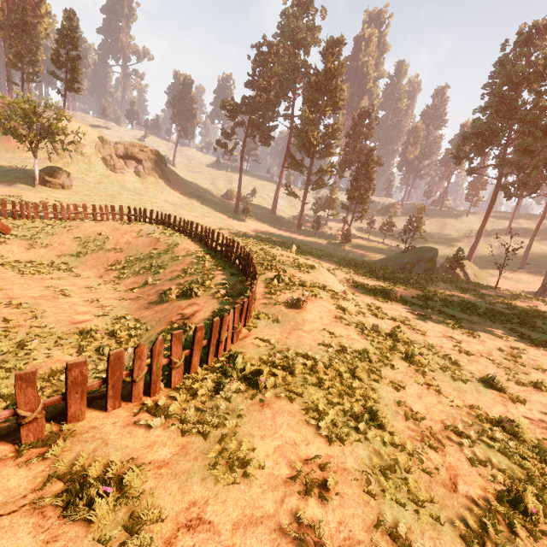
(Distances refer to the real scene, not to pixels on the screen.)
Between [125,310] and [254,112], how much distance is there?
4778cm

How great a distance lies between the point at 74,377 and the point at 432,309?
59.1 ft

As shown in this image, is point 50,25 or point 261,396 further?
point 50,25

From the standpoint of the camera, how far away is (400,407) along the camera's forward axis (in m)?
7.08

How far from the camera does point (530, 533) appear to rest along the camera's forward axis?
440 cm

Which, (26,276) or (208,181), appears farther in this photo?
(208,181)

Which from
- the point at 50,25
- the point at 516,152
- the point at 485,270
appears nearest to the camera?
the point at 516,152

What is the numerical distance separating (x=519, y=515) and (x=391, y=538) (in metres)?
2.62

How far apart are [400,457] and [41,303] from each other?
554 inches

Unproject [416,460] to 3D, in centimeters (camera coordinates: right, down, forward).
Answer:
(287, 374, 548)

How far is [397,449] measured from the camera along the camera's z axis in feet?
18.5

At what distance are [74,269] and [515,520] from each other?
20855 mm

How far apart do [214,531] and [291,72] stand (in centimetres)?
6502

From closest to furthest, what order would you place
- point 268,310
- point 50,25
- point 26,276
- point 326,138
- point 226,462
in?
1. point 226,462
2. point 268,310
3. point 26,276
4. point 326,138
5. point 50,25

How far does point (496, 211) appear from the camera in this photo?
78.2 metres

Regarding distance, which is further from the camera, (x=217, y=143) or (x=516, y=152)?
(x=217, y=143)

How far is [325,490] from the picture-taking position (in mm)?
4434

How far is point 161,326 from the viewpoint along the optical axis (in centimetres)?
1083

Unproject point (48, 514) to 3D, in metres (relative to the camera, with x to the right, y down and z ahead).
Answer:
(-2.79, 3.00, 3.39)

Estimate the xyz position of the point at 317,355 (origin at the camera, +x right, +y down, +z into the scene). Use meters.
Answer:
(1.34, 2.48, 8.31)

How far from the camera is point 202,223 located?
38.7 metres

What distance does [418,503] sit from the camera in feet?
14.9

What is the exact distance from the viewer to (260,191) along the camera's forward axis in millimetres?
79188
